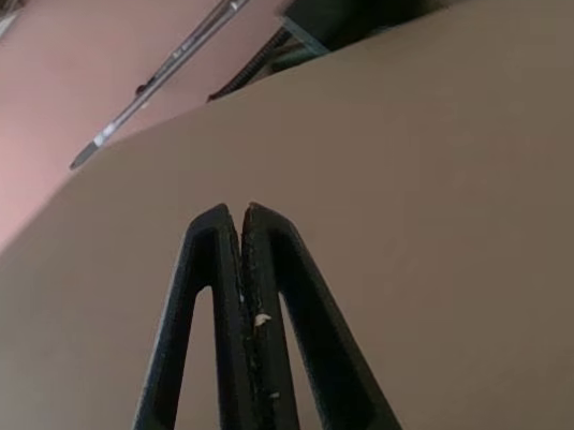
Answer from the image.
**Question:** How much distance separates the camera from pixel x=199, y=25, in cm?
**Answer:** It's about 143.8 centimetres away.

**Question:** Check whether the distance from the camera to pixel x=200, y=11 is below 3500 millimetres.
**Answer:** yes

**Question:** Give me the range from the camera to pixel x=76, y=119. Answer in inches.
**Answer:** The camera is 59.8 inches from pixel x=76, y=119.

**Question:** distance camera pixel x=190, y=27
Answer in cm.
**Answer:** That's 144.0 centimetres.

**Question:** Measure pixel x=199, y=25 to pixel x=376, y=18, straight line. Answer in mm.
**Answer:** My estimate is 1068 millimetres.

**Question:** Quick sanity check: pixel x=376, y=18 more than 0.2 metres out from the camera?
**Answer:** yes

